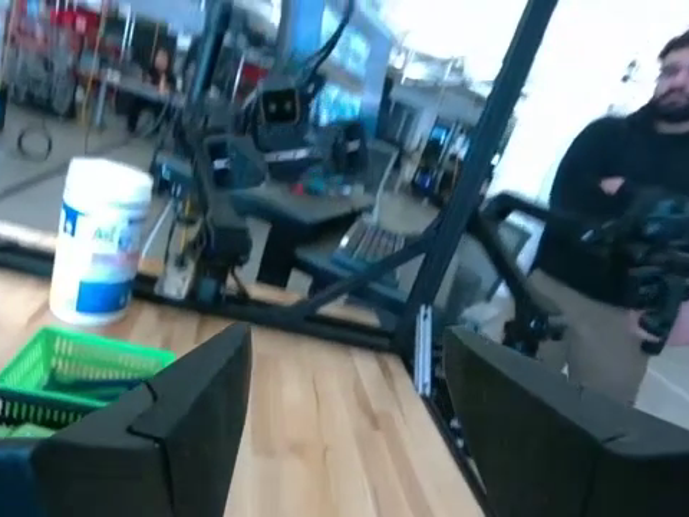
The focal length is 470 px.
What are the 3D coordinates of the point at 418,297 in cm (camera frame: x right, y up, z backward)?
(12.6, -6.9, -82.2)

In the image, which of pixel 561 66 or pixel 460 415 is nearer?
pixel 460 415

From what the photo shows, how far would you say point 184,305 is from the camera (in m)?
0.71

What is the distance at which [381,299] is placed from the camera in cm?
92.6

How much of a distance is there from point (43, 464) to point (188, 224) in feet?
2.21

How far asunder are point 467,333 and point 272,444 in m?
0.46

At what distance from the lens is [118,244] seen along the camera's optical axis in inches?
23.00

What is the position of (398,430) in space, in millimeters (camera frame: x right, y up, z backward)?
(69, -224, -611)

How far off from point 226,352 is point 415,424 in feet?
1.98

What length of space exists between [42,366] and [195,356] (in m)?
0.50

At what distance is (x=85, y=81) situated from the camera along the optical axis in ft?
12.07

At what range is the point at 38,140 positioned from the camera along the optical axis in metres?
3.76

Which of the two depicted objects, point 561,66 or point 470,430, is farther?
point 561,66

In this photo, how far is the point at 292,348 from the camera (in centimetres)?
71.1

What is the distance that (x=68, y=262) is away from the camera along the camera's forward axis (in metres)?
0.57

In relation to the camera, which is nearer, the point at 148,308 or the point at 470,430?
the point at 470,430

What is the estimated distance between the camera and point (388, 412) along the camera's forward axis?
25.26 inches
